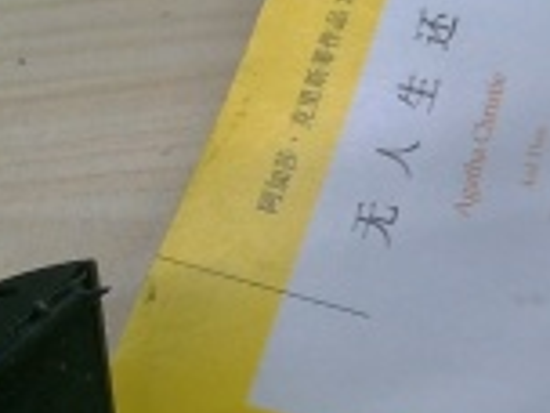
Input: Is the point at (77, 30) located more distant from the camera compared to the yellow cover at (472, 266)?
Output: Yes.
